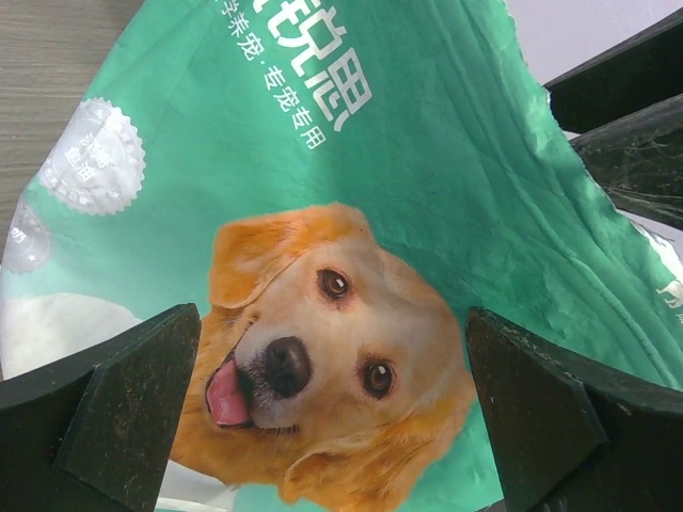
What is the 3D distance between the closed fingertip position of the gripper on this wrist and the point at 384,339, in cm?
2.2

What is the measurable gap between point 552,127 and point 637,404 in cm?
7.5

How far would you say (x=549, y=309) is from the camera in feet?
0.431

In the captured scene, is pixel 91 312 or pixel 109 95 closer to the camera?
pixel 109 95

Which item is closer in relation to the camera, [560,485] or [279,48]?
[560,485]

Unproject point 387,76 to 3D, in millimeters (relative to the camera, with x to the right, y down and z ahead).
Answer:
(14, -54, 139)

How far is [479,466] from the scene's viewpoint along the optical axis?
14.4 cm

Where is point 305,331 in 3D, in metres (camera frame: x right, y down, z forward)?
(-0.013, 0.027, 0.165)

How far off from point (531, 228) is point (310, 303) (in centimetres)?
7.8

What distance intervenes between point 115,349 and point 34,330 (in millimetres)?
125

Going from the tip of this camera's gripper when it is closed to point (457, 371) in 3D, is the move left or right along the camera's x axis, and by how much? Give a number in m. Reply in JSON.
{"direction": "right", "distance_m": 0.041}

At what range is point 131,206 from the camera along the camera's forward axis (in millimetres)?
167

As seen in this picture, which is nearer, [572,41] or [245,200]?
[245,200]

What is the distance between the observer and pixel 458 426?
0.474 ft

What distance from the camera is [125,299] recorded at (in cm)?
19.0

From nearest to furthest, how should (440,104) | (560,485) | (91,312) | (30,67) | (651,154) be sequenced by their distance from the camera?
(560,485)
(651,154)
(440,104)
(91,312)
(30,67)

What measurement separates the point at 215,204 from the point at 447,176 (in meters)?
0.082

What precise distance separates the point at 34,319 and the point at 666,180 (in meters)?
0.230

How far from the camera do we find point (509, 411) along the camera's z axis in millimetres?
112

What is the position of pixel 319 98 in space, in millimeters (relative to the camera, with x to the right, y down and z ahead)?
(-7, -50, 148)

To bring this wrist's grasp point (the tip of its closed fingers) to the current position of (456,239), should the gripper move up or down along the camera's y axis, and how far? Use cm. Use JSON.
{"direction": "up", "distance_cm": 2.4}

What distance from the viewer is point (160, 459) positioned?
116 mm

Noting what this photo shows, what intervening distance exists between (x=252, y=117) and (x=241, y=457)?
11.9cm

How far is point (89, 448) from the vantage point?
0.083 meters

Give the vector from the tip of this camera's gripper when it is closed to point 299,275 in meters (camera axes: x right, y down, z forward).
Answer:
(-0.011, -0.012, 0.017)

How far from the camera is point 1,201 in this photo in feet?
1.144

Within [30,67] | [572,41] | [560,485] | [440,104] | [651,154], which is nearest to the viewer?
[560,485]
